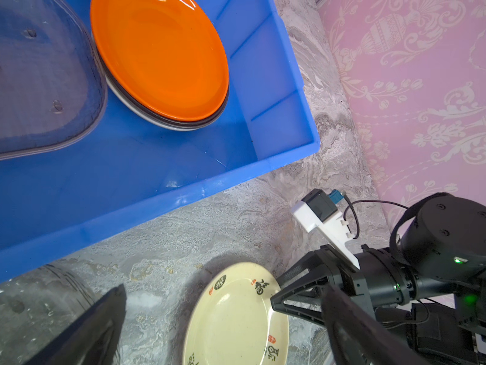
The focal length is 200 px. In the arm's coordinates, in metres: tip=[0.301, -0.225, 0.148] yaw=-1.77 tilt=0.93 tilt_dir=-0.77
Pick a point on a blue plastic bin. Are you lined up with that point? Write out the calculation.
Blue plastic bin: at (20, 210)
Going straight down, the gripper lands at: (143, 266)
Error right in the image ≈ -0.097 m
Error up in the image ≈ 0.044 m
Image right, in the arm's axes = (cos(yaw), sin(yaw)) = (cos(-1.77), sin(-1.77)) = (-0.198, -0.980)
Image up, in the arm's axes = (-sin(yaw), cos(yaw)) = (0.980, -0.198)
Move = error right × image right + error up × image up = -0.097 × (-0.198, -0.980) + 0.044 × (0.980, -0.198) = (0.062, 0.086) m
New position = tip + move = (0.301, -0.225) + (0.062, 0.086) = (0.363, -0.139) m
Distance to move = √(0.062² + 0.086²) = 0.106 m
Lined up (within 0.02 m)? 0.106 ≥ 0.02, so no
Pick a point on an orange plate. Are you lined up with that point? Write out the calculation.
Orange plate: at (160, 47)
Going straight down, the gripper lands at: (143, 266)
Error right in the image ≈ -0.014 m (measured in the arm's xy plane; from this camera angle, the point appears right of the landing spot)
Error up in the image ≈ 0.212 m
Image right, in the arm's axes = (cos(yaw), sin(yaw)) = (cos(-1.77), sin(-1.77)) = (-0.198, -0.980)
Image up, in the arm's axes = (-sin(yaw), cos(yaw)) = (0.980, -0.198)
Move = error right × image right + error up × image up = -0.014 × (-0.198, -0.980) + 0.212 × (0.980, -0.198) = (0.211, -0.028) m
New position = tip + move = (0.301, -0.225) + (0.211, -0.028) = (0.512, -0.253) m
Distance to move = √(0.211² + (-0.028)²) = 0.213 m
Lined up (within 0.02 m)? 0.213 ≥ 0.02, so no
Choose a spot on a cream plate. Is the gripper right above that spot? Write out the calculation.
Cream plate: at (237, 331)
Going straight down, the gripper lands at: (143, 266)
Error right in the image ≈ 0.116 m
Error up in the image ≈ -0.075 m
Image right, in the arm's axes = (cos(yaw), sin(yaw)) = (cos(-1.77), sin(-1.77)) = (-0.198, -0.980)
Image up, in the arm's axes = (-sin(yaw), cos(yaw)) = (0.980, -0.198)
Move = error right × image right + error up × image up = 0.116 × (-0.198, -0.980) + (-0.075) × (0.980, -0.198) = (-0.096, -0.099) m
New position = tip + move = (0.301, -0.225) + (-0.096, -0.099) = (0.205, -0.324) m
Distance to move = √((-0.096)² + (-0.099)²) = 0.138 m
Lined up (within 0.02 m)? 0.138 ≥ 0.02, so no
